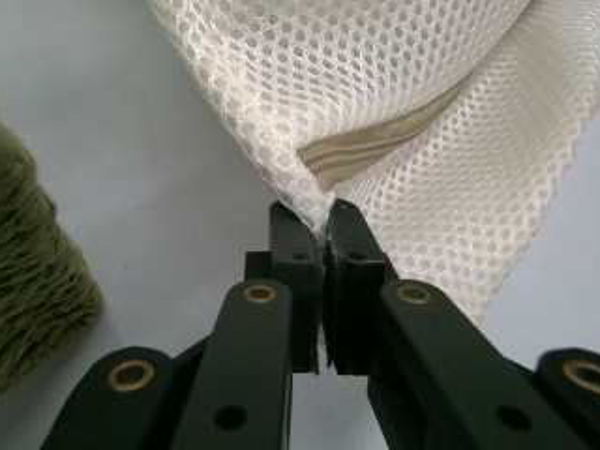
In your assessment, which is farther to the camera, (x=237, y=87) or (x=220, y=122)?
(x=220, y=122)

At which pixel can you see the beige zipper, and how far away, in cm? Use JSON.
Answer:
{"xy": [370, 141], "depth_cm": 15.5}

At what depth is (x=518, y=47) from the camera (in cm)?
19.9

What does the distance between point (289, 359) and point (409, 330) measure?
0.76 inches

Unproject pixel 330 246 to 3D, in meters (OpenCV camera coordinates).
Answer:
(0.007, 0.005, 0.092)

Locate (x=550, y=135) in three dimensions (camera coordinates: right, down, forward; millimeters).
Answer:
(102, -36, 173)

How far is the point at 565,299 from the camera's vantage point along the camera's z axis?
20.0 centimetres

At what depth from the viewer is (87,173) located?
0.508 feet

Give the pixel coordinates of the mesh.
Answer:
[398, 104]

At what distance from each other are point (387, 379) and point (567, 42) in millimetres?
195

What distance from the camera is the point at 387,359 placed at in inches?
2.97

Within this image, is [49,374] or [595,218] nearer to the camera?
[49,374]

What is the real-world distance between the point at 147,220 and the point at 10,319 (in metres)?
0.07

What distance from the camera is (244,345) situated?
0.06 metres

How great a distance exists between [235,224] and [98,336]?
0.214 feet

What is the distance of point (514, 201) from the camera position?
0.499 ft

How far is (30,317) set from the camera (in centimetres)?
10.2

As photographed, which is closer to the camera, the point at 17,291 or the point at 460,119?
the point at 17,291

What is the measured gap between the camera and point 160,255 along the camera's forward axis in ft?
0.50
